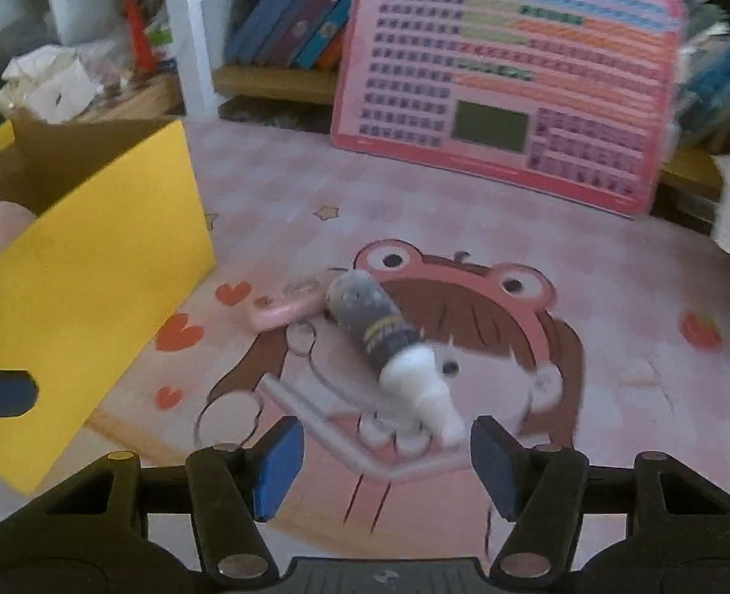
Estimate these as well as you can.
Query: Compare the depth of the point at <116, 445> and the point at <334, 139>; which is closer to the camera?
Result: the point at <116, 445>
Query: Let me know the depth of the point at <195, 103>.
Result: 55.5 centimetres
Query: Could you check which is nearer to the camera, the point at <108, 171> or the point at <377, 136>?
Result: the point at <108, 171>
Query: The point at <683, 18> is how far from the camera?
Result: 30.2 centimetres
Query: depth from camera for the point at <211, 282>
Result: 33.2 centimetres
